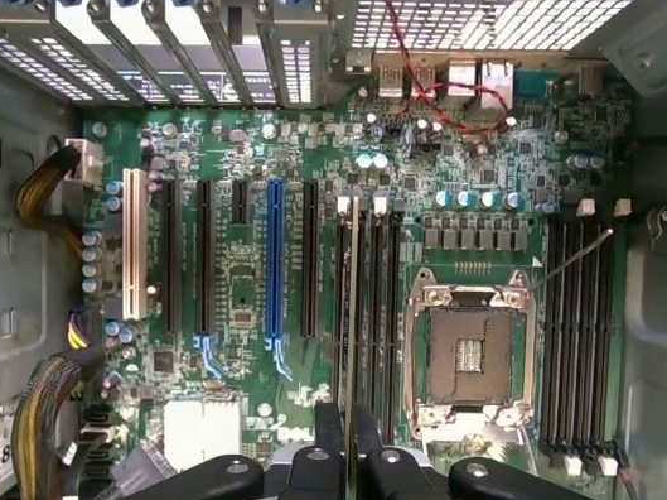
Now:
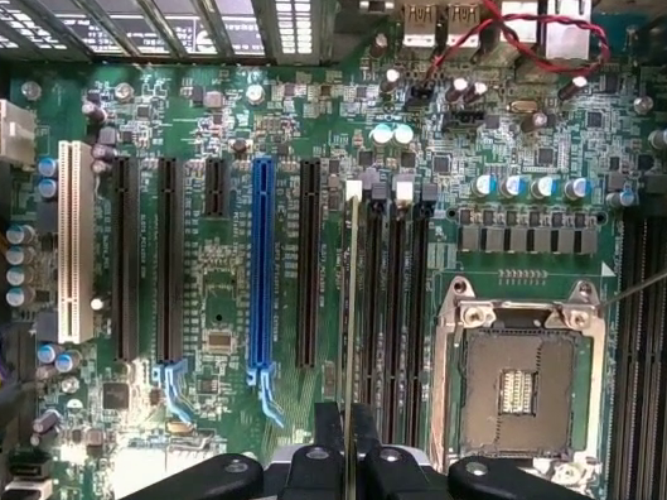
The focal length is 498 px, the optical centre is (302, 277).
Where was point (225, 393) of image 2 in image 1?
[247, 358]
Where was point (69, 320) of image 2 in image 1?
[131, 302]
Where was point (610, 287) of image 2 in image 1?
[540, 275]
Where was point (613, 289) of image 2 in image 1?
[541, 277]
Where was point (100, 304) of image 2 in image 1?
[153, 290]
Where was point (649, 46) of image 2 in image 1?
[564, 93]
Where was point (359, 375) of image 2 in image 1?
[349, 342]
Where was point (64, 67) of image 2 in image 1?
[123, 111]
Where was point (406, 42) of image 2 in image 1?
[381, 93]
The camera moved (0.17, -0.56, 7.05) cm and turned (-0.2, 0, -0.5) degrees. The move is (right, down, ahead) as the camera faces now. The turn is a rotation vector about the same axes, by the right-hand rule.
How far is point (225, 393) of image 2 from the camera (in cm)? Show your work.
Match in image 1: (247, 358)
Lens distortion: small
Without the rotation = (247, 358) rotated by (0.2, 0, 0.5) degrees = (246, 356)
Shift in y = 356 − 393 = -37 px
Pixels from centre = 356 − 277 = 79 px
Depth = (focal length × move down − pixels from centre × move ahead) / shift = (498 × (-0.56) − 79 × 7.05) / (-37) = (-278.88 − 556.95) / (-37) = -835.83 / (-37) = 22.6 cm
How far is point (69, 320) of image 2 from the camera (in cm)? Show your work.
Match in image 1: (131, 302)
Lens distortion: small
Without the rotation = (131, 302) rotated by (0.2, 0, 0.5) degrees = (131, 299)
Shift in x = 131 − 69 = 62 px
Pixels from centre = 131 − 302 = -171 px
Depth = (focal length × move right − pixels from centre × move ahead) / shift = (498 × 0.17 − (-171) × 7.05) / 62 = (84.66 − (-1205.55)) / 62 = 1290.21 / 62 = 20.8 cm
